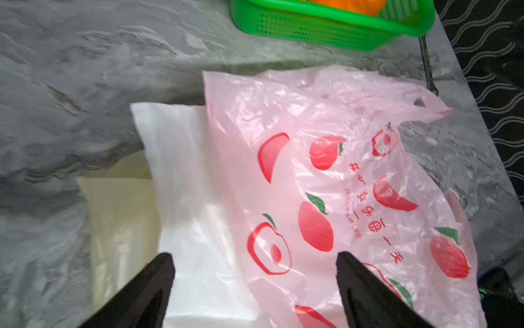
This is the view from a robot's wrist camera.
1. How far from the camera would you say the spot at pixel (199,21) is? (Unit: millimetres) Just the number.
304
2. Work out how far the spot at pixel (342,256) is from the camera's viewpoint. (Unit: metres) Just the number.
0.094
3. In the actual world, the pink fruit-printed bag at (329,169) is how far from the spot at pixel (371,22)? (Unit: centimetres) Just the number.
22.5
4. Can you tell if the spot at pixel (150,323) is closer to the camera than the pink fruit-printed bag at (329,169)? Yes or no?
Yes.
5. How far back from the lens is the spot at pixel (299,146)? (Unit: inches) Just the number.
8.2
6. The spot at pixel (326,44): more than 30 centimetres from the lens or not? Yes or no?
Yes.
